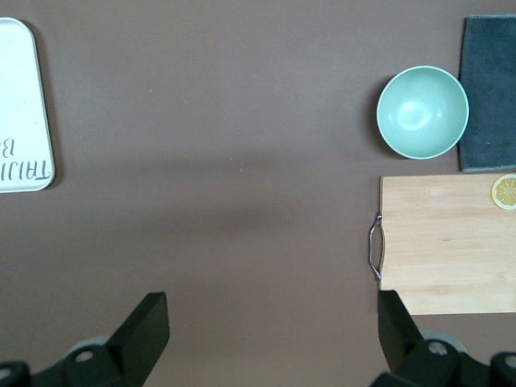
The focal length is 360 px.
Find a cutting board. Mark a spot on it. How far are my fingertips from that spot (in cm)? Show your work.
Where the fingertips would meet: pixel (274, 296), depth ≈ 16.4 cm
Cutting board: pixel (454, 252), depth ≈ 58.3 cm
Ahead = object depth - fingertip depth = 58.3 - 16.4 = 41.9 cm
Right of the fingertips ≈ 26.8 cm
Down from the fingertips ≈ 8.1 cm
Straight-line distance = √(ahead² + right² + down²) = √(41.9² + 26.8² + 8.1²) = 50.4 cm
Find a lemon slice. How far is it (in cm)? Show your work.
Pixel: (510, 192)
Edge pixels: (510, 174), (510, 209)
Size in pixels = 209 - 174 = 35 px
Actual size ≈ 5.7 cm
Depth = focal length × actual size / size in pixels = 360 × 5.7 / 35 = 58.6 cm
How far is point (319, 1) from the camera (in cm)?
54.1
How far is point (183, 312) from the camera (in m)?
0.607
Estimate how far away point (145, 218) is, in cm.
58.5
